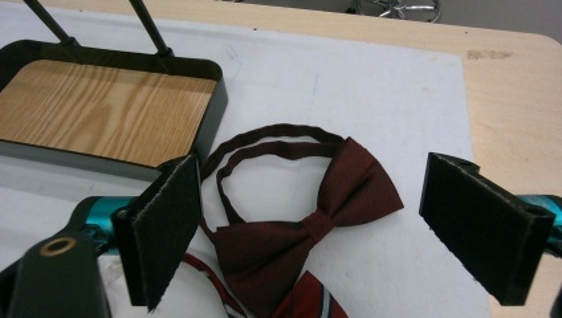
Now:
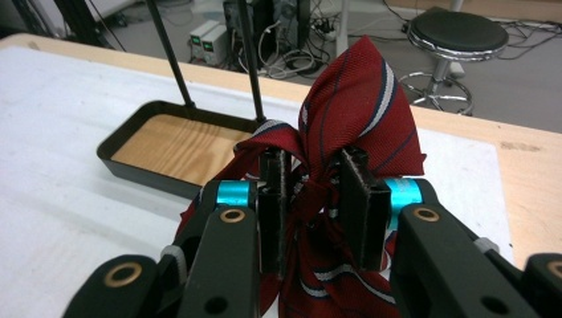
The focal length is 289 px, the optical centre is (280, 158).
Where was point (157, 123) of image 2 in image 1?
[32, 73]
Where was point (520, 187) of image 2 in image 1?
[486, 104]
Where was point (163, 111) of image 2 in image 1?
[39, 56]
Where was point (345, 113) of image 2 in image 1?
moved
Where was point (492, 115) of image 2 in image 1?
[460, 24]
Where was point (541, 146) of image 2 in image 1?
[512, 51]
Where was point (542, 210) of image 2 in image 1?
[509, 127]
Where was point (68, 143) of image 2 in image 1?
out of view
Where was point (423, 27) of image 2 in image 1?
out of view
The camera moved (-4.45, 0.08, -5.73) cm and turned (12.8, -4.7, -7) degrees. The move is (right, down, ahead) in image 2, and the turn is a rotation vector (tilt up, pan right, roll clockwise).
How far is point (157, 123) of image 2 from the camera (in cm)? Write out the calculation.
Match in image 1: (32, 73)
Lens distortion: small
With the camera's turn undone = (32, 73) rotated by (-12.8, 4.7, 7) degrees = (88, 118)
Parallax in x = 88 - 157 = -69 px
Pixels from centre = 88 - 280 = -192 px
Depth = (focal length * move right - pixels from centre * move ahead) / parallax = (289 * (-4.45) - (-192) * (-5.73)) / (-69) = (-1286.05 - 1100.16) / (-69) = -2386.21 / (-69) = 34.6 cm
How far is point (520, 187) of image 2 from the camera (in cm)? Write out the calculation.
Match in image 1: (486, 104)
Lens distortion: small
With the camera's turn undone = (486, 104) rotated by (-12.8, 4.7, 7) degrees = (524, 196)
Parallax in y = 196 - 187 = 9 px, too small to triangulate
Depth by eye: about 30.1 cm
